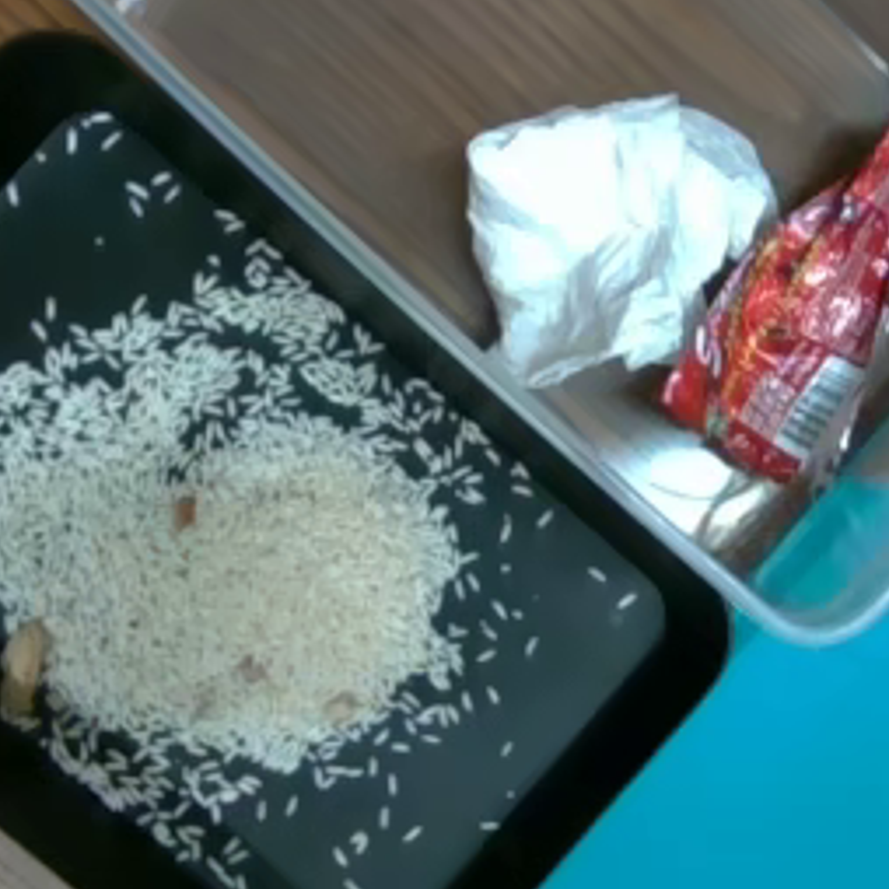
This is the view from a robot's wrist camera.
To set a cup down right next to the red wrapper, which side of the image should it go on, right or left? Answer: right
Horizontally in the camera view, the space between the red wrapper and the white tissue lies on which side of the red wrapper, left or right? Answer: left
